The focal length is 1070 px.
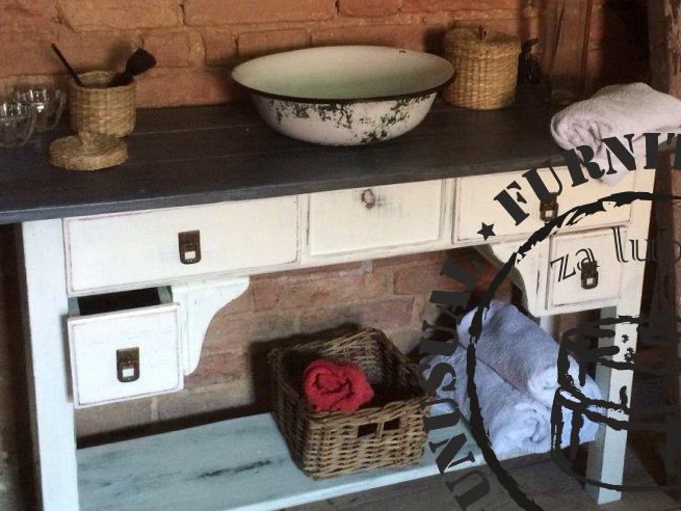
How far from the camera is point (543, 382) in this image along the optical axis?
86.7 inches

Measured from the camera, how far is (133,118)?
1.95 m

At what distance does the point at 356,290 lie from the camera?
2454 mm

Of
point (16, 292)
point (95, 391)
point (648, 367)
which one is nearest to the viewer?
point (95, 391)

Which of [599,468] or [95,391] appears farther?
[599,468]

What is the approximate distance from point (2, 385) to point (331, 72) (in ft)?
3.06

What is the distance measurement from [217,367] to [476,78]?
87 centimetres

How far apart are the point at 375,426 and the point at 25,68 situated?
0.97 metres

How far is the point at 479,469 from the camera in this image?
2400 millimetres

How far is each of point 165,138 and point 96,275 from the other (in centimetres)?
33

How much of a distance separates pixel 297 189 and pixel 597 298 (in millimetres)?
705

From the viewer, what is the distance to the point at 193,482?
213cm

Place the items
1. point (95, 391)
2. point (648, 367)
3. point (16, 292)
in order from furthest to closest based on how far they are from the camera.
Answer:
point (648, 367), point (16, 292), point (95, 391)

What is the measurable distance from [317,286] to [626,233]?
0.72 metres

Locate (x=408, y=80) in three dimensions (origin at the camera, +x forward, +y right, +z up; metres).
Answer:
(2.11, 0.13, 0.35)

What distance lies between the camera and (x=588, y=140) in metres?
1.90

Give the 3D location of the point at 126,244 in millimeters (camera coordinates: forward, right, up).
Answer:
(1760, -348, 18)

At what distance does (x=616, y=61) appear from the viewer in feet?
7.93

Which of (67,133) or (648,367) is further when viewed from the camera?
(648,367)

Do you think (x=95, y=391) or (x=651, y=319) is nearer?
(x=95, y=391)

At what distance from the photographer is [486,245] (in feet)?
6.68

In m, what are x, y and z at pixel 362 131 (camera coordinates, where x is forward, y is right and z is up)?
(1.86, 0.04, 0.22)

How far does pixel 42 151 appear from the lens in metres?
1.85
